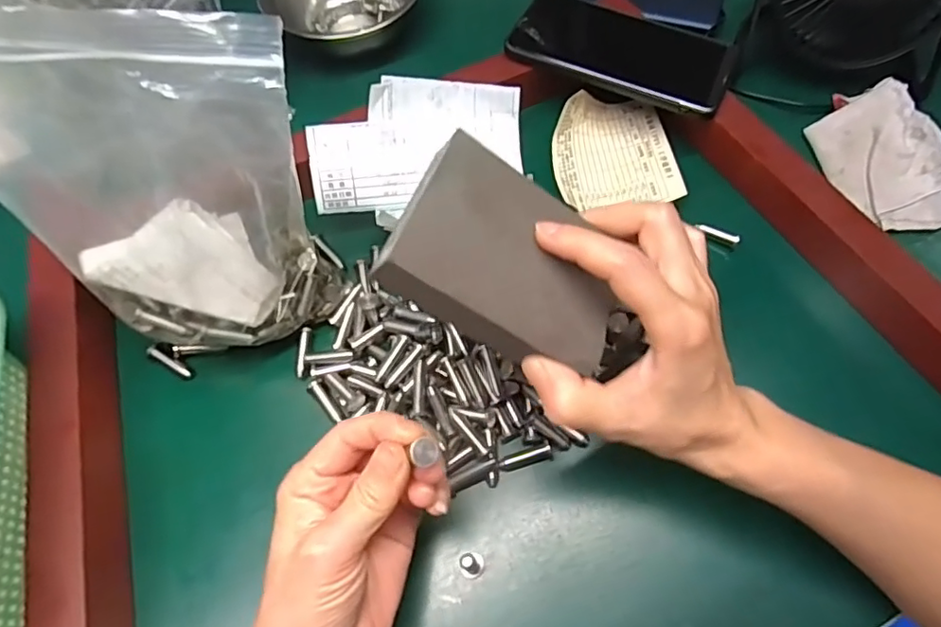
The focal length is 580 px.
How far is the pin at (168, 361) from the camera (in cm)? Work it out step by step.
Edges: (149, 346), (194, 375)
Real size ~ 3.3 cm
Size in the image = sqrt((194 - 149)**2 + (375 - 346)**2) = 54 px
Depth = focal length * real size / size in the image = 580 * 3.3 / 54 = 35.4 cm
